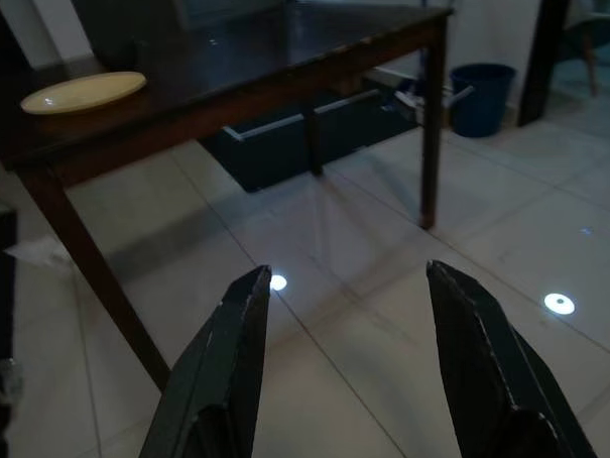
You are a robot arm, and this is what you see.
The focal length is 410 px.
the spot at pixel x=89, y=169 or the spot at pixel x=606, y=354 nearer to camera
Answer in a sentence. Between the spot at pixel x=606, y=354 and the spot at pixel x=89, y=169, the nearer to the camera turns out to be the spot at pixel x=89, y=169.
which of the spot at pixel x=301, y=328 and the spot at pixel x=422, y=237 does the camera see from farther away
Answer in a sentence. Of the spot at pixel x=301, y=328 and the spot at pixel x=422, y=237, the more distant from the viewpoint is the spot at pixel x=422, y=237.
Can you tell how far the spot at pixel x=471, y=350 is from the camera? Answer in a sentence. The image puts the spot at pixel x=471, y=350 at a depth of 7.9 cm.
Depth to the spot at pixel x=211, y=345, please. Answer in a sentence. In this image, the depth of the spot at pixel x=211, y=345 is roughly 7.6 cm.
Tell me if the spot at pixel x=209, y=359 is beyond 4.7 cm from the camera. Yes or no? yes
Tell me the distance between the spot at pixel x=606, y=354 and the spot at pixel x=89, y=169. Answer in a sentence. A string stretched from the spot at pixel x=606, y=354 to the spot at pixel x=89, y=169 would measure 109.0 cm.
